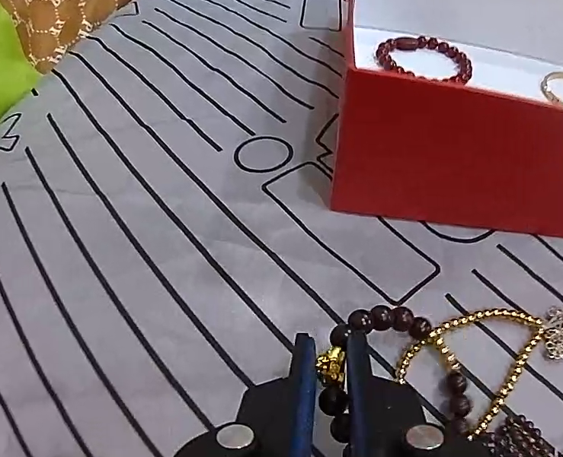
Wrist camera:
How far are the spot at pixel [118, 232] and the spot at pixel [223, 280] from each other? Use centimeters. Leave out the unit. 4.9
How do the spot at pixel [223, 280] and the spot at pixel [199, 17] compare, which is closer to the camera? spot at pixel [223, 280]
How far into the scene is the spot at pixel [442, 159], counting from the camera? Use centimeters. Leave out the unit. 15.9
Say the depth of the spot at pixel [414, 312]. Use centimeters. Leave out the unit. 16.0
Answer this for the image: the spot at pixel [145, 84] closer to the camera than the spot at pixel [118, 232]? No
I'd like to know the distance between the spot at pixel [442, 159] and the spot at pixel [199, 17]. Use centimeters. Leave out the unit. 22.5
